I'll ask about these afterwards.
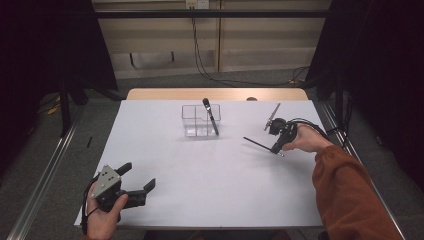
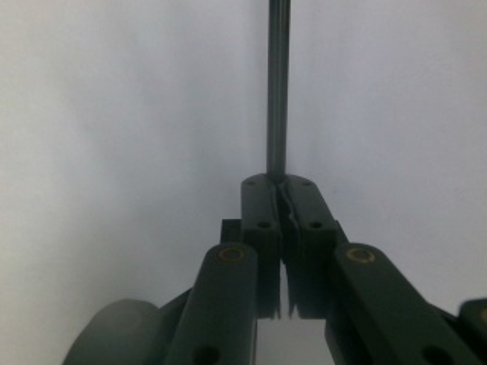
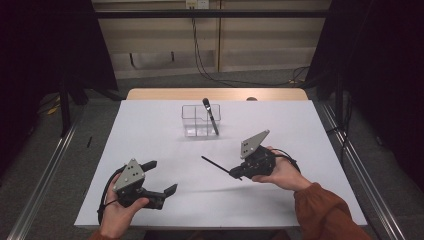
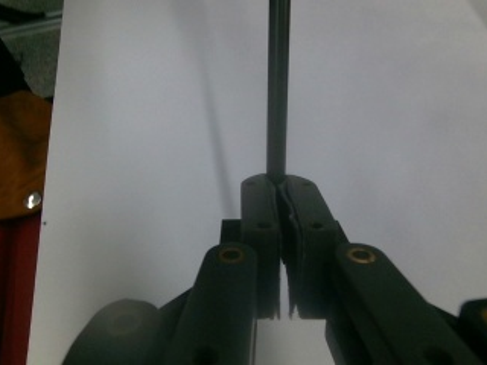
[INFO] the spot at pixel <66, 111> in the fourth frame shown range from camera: 0.212 metres.
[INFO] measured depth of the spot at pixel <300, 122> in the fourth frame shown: 0.197 metres.
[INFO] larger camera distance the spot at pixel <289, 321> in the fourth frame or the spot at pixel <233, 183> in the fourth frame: The spot at pixel <233, 183> in the fourth frame.
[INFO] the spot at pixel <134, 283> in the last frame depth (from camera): 0.165 metres.
